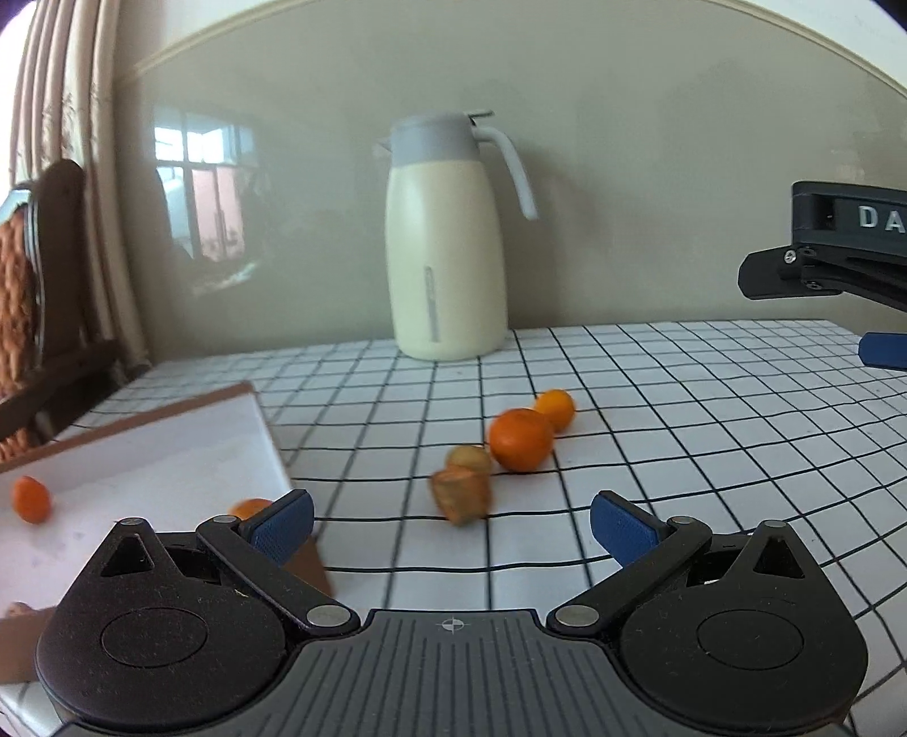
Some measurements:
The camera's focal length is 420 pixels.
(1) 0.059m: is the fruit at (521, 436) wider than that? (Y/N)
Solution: N.
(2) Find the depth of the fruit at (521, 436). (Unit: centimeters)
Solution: Estimated at 25.2cm.
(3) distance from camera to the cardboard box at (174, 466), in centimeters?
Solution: Around 28.9cm.
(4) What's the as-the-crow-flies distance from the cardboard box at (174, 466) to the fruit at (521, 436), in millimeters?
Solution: approx 273mm
